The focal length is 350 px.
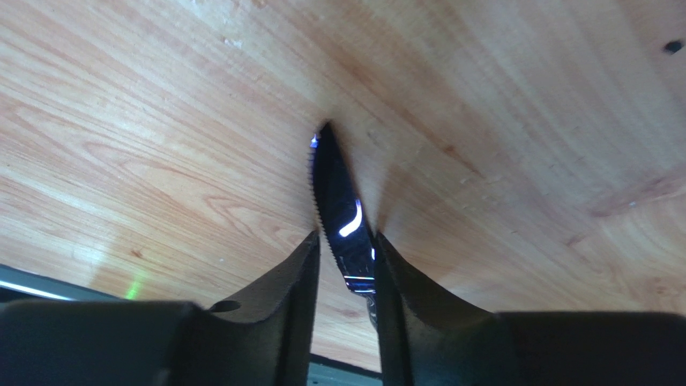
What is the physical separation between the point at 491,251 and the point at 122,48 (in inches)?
5.88

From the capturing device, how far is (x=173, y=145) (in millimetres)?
114

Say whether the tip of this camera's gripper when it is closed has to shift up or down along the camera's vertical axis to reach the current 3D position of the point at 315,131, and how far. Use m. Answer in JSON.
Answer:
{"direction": "up", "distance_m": 0.038}

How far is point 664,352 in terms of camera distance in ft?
0.100

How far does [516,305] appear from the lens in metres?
0.199

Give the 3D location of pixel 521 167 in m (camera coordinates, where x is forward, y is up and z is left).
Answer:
(0.109, 0.009, -0.055)

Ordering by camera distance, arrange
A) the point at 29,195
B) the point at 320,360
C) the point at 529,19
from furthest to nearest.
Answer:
the point at 320,360 → the point at 29,195 → the point at 529,19

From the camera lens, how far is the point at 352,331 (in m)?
0.263

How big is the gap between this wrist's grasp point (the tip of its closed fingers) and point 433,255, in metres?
0.042

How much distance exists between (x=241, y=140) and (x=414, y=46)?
0.059m

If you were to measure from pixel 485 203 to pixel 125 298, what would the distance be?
250 mm

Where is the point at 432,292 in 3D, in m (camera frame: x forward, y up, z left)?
(0.085, -0.024, -0.021)

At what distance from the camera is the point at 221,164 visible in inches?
4.72

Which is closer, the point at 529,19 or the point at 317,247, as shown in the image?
the point at 529,19

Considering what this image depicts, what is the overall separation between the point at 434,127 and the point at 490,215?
0.168ft

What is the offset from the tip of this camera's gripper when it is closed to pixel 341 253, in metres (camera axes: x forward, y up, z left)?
(0.008, -0.007, 0.002)

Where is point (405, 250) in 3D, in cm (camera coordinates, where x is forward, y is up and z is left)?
(15.8, -2.4, -2.6)

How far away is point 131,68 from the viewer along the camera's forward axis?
0.091 m

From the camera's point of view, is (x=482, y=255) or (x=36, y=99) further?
(x=482, y=255)

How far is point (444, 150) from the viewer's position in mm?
106

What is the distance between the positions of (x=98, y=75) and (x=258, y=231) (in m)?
0.082

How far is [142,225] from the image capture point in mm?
159

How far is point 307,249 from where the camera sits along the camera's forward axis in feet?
0.387

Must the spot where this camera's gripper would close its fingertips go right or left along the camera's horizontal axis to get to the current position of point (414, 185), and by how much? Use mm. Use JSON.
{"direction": "right", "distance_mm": 24}

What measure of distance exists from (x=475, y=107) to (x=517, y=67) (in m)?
0.014

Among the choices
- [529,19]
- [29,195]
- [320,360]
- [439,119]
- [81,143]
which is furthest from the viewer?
[320,360]

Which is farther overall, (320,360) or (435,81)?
(320,360)
